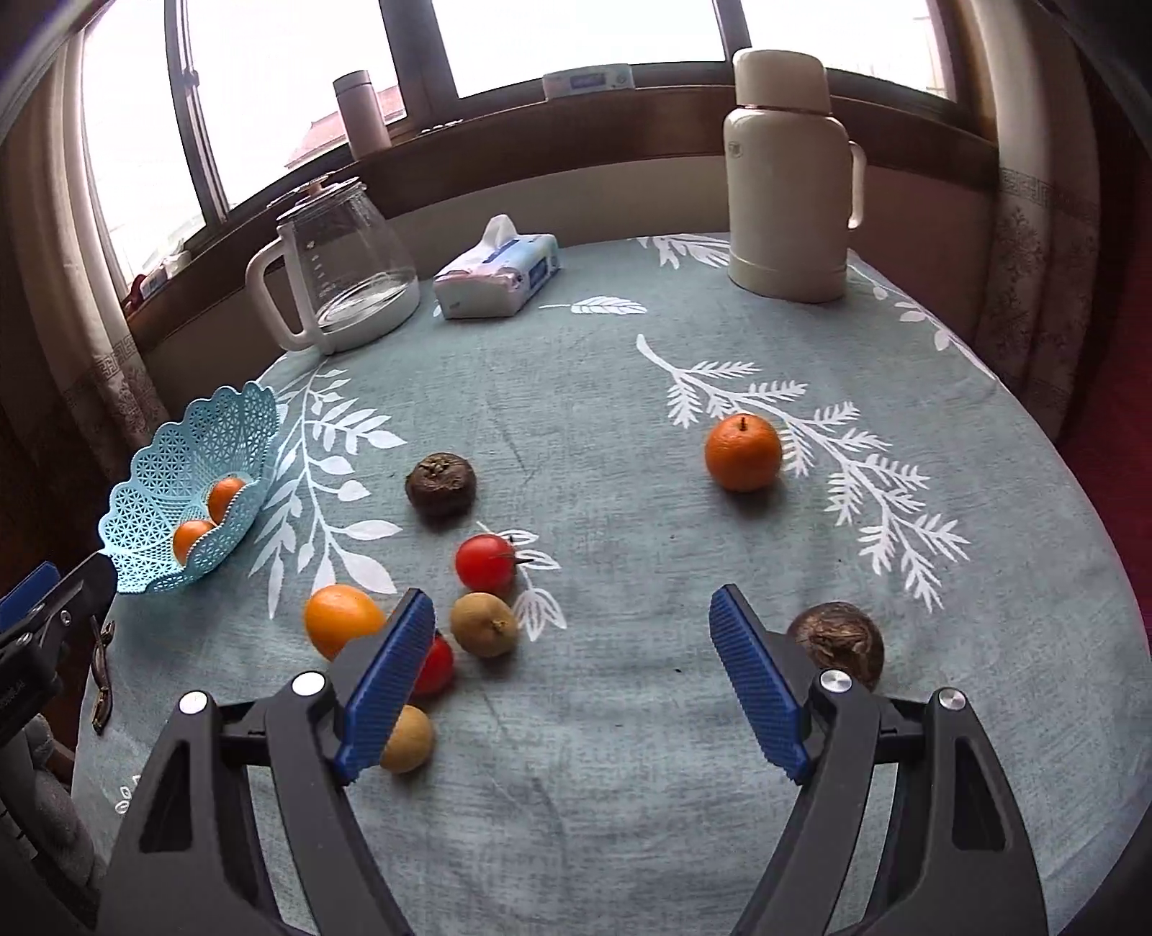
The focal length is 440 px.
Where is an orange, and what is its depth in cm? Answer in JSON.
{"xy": [741, 450], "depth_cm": 19.5}
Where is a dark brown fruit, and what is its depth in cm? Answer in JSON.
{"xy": [837, 635], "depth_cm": 12.7}
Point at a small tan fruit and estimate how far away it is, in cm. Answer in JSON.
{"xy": [486, 628], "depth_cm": 16.5}
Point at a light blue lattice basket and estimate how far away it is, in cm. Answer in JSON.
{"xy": [225, 433], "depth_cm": 31.8}
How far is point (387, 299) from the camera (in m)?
0.45
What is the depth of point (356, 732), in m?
0.06
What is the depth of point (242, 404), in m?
0.31
